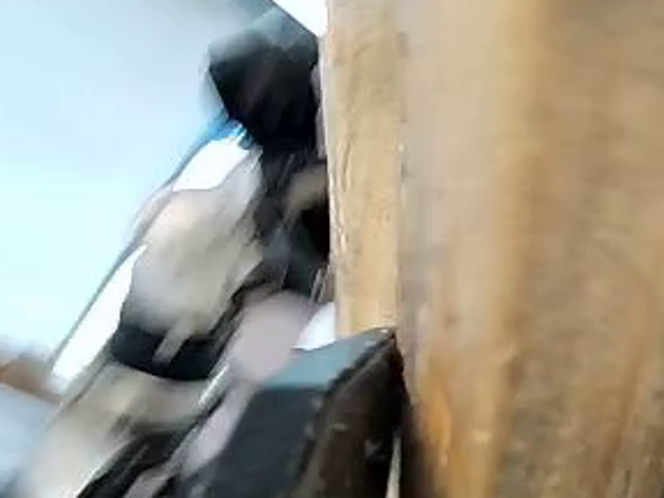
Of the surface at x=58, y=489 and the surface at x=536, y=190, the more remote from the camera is the surface at x=58, y=489.
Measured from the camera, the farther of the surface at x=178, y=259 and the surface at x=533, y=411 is the surface at x=178, y=259.
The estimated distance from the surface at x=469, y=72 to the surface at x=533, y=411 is 0.032 meters.
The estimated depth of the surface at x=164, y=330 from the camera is 0.394 meters.
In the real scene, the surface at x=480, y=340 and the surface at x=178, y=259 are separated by 0.326 meters, point to point.
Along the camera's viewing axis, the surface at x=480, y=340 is 0.065 meters out.
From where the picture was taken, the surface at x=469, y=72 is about 0.064 meters away.
